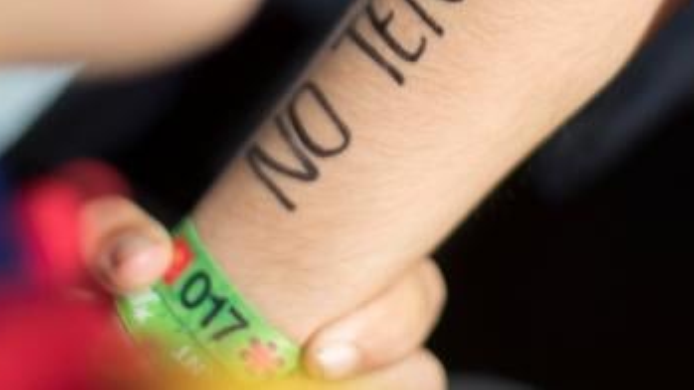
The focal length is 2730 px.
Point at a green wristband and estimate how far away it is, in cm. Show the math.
Position in the image: (207, 319)
Edges: (154, 285), (289, 375)
Apparent span = sqrt((289 - 154)^2 + (375 - 285)^2) = 162 px
True span: about 5.2 cm
Depth = focal length * true span / apparent span = 2730 * 5.2 / 162 = 87.6 cm
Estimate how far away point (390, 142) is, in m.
0.859
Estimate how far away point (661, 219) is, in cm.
103.0
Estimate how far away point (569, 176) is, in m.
1.057
